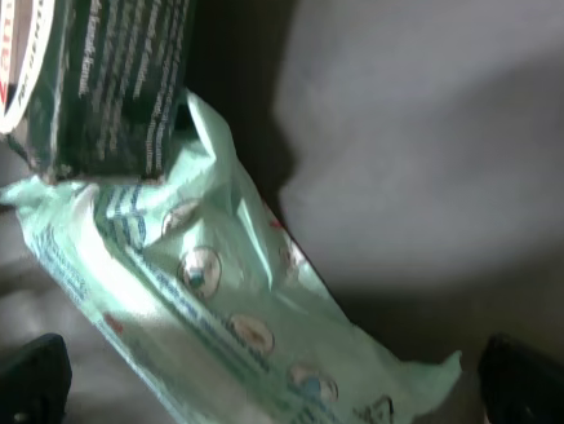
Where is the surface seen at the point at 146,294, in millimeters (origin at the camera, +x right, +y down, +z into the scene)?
(-30, 18, 92)

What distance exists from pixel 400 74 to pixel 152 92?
6.5 centimetres

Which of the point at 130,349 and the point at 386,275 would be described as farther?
the point at 386,275

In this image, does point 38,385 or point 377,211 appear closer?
point 38,385

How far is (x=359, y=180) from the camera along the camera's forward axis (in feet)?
0.394

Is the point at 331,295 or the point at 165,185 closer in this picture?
the point at 165,185

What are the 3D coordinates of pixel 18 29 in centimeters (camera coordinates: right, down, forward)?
(-5.1, -3.5, 7.9)

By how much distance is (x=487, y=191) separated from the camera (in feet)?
0.387

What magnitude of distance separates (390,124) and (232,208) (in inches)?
1.93

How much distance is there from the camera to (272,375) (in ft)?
0.324

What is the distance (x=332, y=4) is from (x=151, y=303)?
0.289 ft

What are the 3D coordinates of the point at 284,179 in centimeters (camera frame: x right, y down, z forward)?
(0.1, -1.0, 12.2)

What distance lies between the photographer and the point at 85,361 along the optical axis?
0.459ft

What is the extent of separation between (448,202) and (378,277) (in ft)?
0.096

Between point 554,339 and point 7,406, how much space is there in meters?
0.141

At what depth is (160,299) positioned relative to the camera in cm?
9.3

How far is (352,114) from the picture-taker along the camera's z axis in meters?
0.117

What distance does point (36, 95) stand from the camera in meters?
0.077

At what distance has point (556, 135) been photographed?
113 mm

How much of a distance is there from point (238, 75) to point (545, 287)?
107 mm

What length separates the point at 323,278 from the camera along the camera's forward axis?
12.7cm
